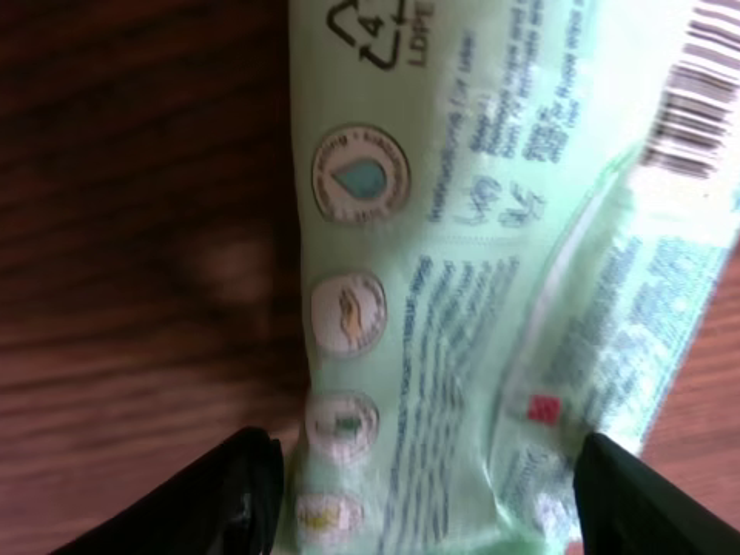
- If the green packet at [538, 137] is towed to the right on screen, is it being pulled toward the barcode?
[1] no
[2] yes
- 2
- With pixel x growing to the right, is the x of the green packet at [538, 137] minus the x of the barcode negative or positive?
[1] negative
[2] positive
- 1
